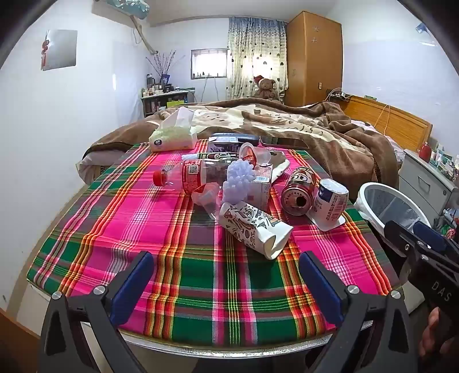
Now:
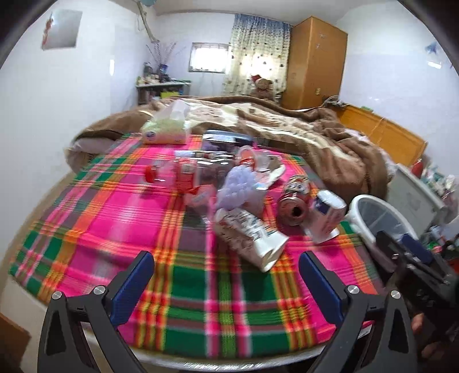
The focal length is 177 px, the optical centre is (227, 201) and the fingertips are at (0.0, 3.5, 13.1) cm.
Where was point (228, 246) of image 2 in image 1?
[235, 238]
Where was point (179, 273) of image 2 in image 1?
[187, 265]
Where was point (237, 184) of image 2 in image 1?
[236, 176]
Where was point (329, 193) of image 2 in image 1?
[331, 181]
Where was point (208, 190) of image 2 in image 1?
[214, 188]
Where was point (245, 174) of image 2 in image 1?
[242, 167]
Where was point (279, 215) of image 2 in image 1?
[284, 206]
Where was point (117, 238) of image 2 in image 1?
[130, 238]
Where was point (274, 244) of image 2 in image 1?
[278, 233]
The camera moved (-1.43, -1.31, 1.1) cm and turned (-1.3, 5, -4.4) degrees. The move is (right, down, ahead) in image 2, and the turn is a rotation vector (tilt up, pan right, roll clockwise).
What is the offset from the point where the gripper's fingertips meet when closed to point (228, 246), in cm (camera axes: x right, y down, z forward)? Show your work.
In image 1: (235, 238)
Lens distortion: small
With the camera's turn undone = (235, 238) rotated by (1.3, -5, 4.4) degrees = (217, 234)
Disparity in y = 234 - 246 = -12 px
Pixels from centre = 234 - 201 = 33 px
Depth = (focal length * move down - pixels from centre * move ahead) / disparity = (177 * (-1.31) - 33 * 1.1) / (-12) = (-231.87 - 36.3) / (-12) = -268.17 / (-12) = 22.3 cm
Right of the camera ~ 0.2 cm
Down from the camera ~ 5.9 cm
From the fingertips = (right, down, depth) - fingertips = (0.2, 5.9, 22.3) - (0.0, 3.5, 13.1) = (0.2, 2.4, 9.2) cm
Between the fingers? no
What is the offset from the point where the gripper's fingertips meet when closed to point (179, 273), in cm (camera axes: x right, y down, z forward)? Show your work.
In image 1: (187, 265)
Lens distortion: too large to triangulate
Depth by eye ~ 17.4 cm
Right of the camera ~ -5.2 cm
Down from the camera ~ 7.8 cm
From the fingertips = (right, down, depth) - fingertips = (-5.2, 7.8, 17.4) - (0.0, 3.5, 13.1) = (-5.2, 4.3, 4.3) cm
Between the fingers? no
